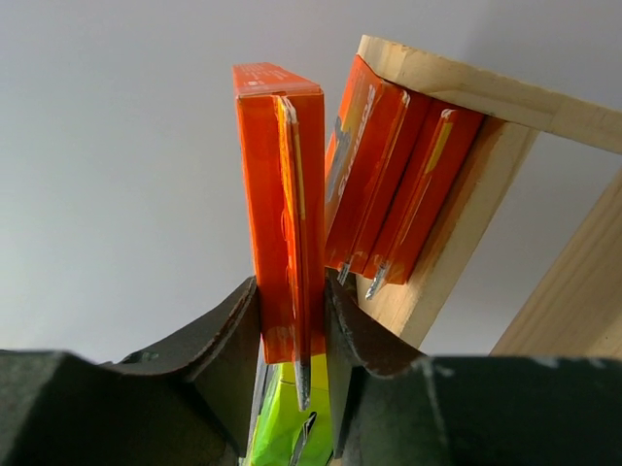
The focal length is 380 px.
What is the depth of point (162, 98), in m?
0.43
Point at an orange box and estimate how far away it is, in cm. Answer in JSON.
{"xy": [275, 254], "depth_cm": 12.1}
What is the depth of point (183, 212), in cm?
51.8
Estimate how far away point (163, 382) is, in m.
0.04
